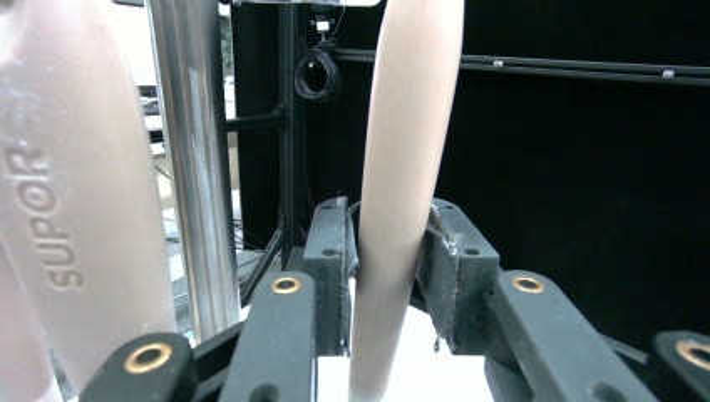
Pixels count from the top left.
Question: Tell me how far into the scene the pole at pixel (191,168) sits, measured from the camera. Use cm.
Answer: About 10.8 cm from the camera.

Question: What is the distance between the camera and the point at (340,30), in cm?
Answer: Somewhere near 120.2 cm.

Question: Depth check: is the point at (253,74) in front of the point at (675,161) from the camera's point of view? (yes/no)
Answer: No.

Question: From this vantage point, how far off is the point at (670,288), in cm?
Answer: It's roughly 87.5 cm from the lens.

Question: Estimate how far from the lens the point at (684,67) is. Use cm.
Answer: It's about 75.5 cm away.

